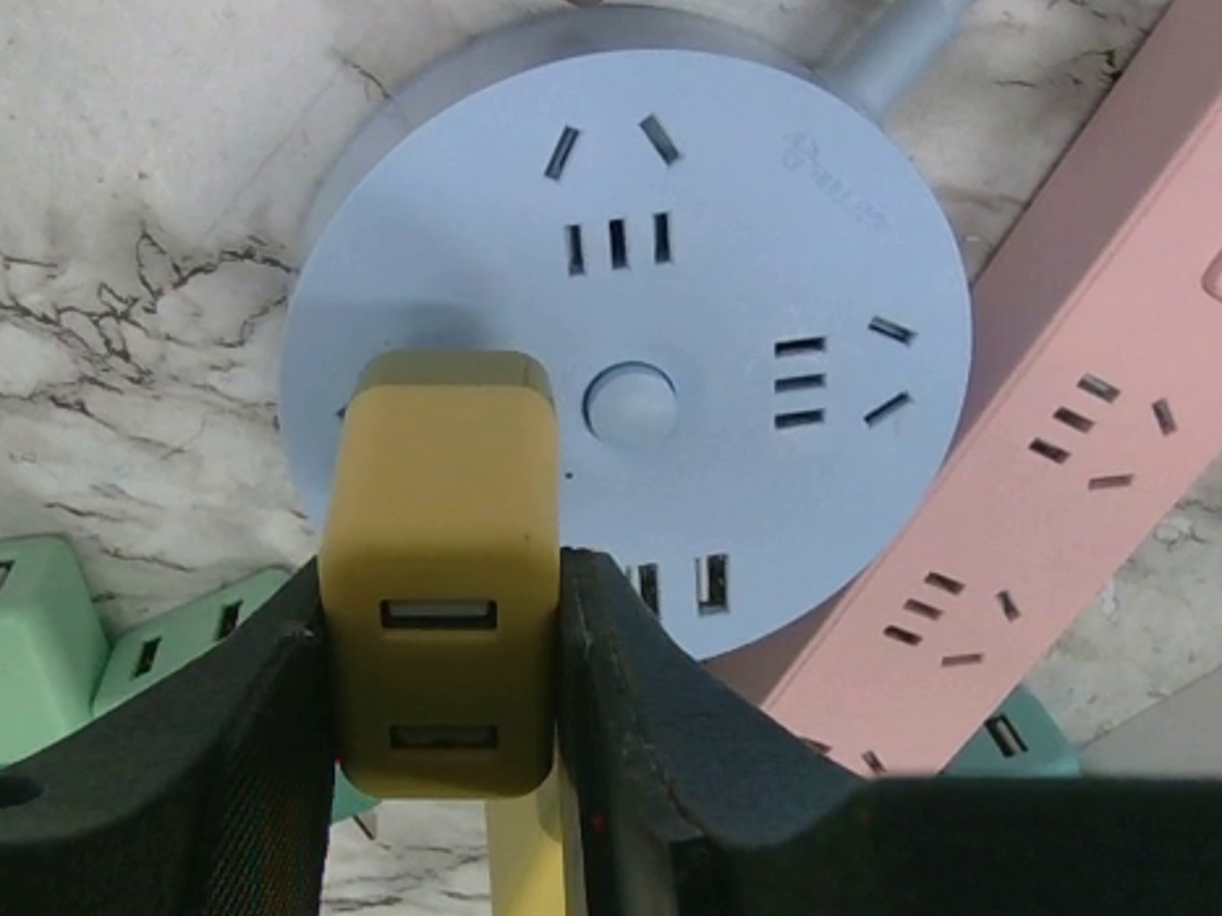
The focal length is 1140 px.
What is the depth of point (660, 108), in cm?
15.4
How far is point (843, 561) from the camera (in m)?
0.19
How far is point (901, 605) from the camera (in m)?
0.20
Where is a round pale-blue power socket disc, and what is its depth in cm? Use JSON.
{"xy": [616, 202], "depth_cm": 16.0}
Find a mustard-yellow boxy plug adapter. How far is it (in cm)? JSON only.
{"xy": [438, 543], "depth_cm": 12.0}
